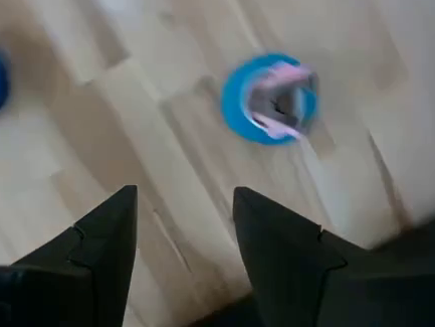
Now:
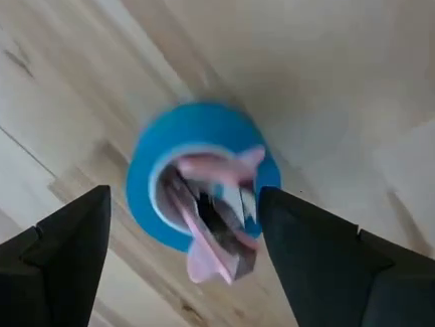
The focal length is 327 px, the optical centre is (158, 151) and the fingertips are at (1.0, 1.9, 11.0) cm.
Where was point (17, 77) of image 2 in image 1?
[163, 28]
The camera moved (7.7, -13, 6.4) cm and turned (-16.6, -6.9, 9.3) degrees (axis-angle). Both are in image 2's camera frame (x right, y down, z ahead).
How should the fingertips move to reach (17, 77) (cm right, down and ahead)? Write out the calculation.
In image 1: (163, 28)
Lens distortion: small
Corrected for the turn = (163, 28) rotated by (16.6, 6.9, -9.3) degrees = (175, -101)
Shift in y = -101 - 77 = -178 px
Pixels from centre = -101 - 151 = -252 px
Depth = (focal length * move down - pixels from centre * move ahead) / shift = (327 * (-13) - (-252) * 6.4) / (-178) = (-4251 - (-1612.8)) / (-178) = -2638.2 / (-178) = 14.8 cm
Right of the camera = (x - centre x) * depth / focal length = (17 - 158) * 14.8 / 327 = -6.4 cm
Down from the camera = (y - centre y) * depth / focal length = (77 - 151) * 14.8 / 327 = -3.3 cm
From the fingertips = (right, down, depth) - fingertips = (-6.4, -3.3, 14.8) - (1.0, 1.9, 11.0) = (-7.4, -5.2, 3.8) cm
Between the fingers? no
